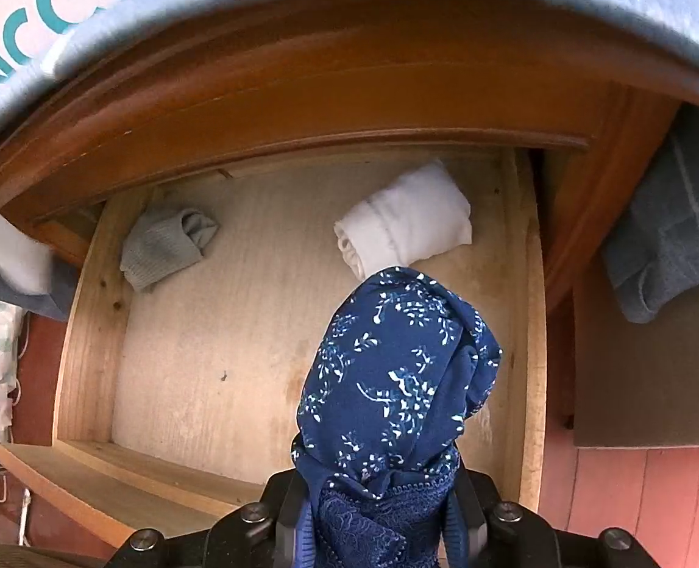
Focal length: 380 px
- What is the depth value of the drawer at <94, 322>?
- 290 millimeters
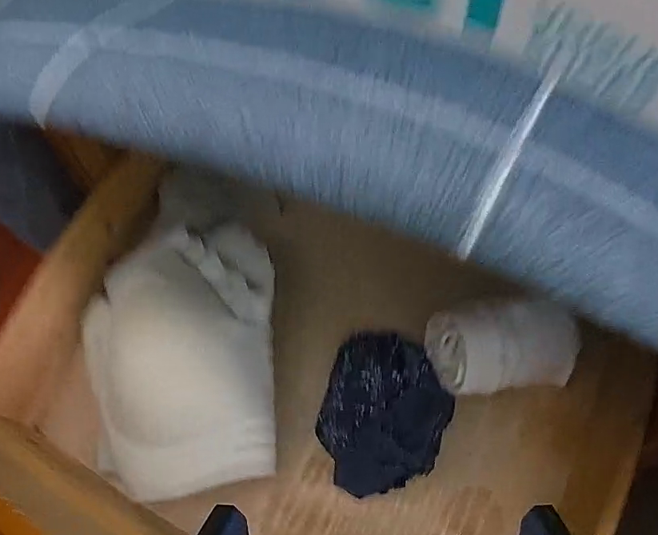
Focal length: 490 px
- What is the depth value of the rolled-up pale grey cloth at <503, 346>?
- 261 millimeters
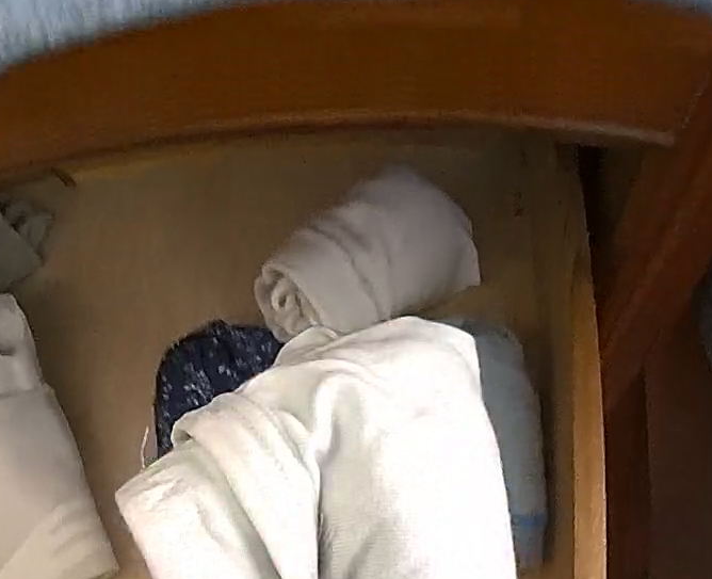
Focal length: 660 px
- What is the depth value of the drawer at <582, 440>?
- 193 millimeters
